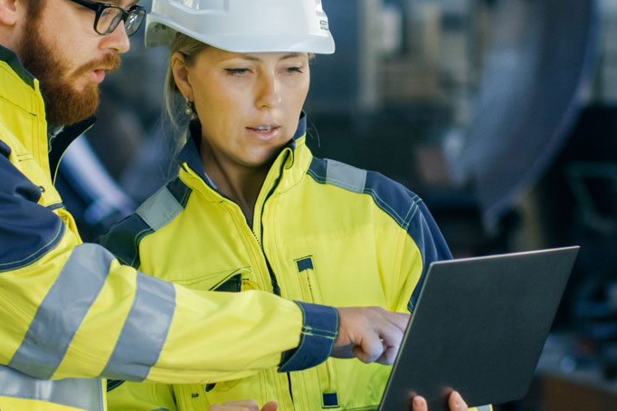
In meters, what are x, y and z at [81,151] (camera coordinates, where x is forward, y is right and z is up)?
(5.23, -1.10, 0.26)

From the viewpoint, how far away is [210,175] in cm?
171

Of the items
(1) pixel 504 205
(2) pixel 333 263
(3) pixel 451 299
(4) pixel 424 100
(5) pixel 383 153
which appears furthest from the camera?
(4) pixel 424 100

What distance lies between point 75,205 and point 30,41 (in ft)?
12.7

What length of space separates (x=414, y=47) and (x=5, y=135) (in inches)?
435

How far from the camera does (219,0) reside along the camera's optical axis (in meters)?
1.66

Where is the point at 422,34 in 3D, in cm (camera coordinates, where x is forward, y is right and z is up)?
(1209, 126, 188)

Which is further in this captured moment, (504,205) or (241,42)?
(504,205)

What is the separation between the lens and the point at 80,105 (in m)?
1.56

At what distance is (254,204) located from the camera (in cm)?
165

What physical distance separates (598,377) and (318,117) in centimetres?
610

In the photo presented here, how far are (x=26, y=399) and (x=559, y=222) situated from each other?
23.0ft

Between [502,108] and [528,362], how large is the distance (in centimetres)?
452

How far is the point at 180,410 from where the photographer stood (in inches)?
64.8

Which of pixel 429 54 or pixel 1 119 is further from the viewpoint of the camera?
pixel 429 54

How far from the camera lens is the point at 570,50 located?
573cm

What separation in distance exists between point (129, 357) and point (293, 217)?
370 mm

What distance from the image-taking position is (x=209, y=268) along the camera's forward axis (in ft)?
5.17

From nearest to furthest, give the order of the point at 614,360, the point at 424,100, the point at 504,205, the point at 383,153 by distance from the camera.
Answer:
the point at 614,360
the point at 504,205
the point at 383,153
the point at 424,100

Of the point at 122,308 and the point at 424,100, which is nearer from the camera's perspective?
the point at 122,308

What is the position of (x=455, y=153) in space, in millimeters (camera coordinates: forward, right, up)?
(8635, 1144, 409)

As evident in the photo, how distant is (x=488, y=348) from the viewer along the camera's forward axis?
55.8 inches

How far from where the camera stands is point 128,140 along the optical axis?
8438 millimetres
